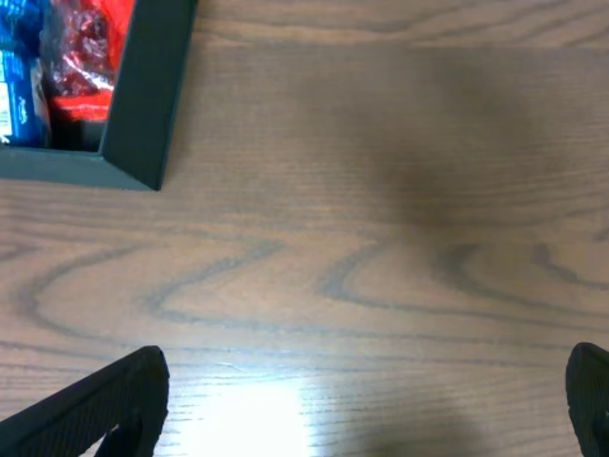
Q1. Going 40 cm along the direction the fingers point: short of the box at column 117, row 159 still?
A1. No.

Q2. In image terms, is the box at column 117, row 159 left of the end effector?
A2. Yes.

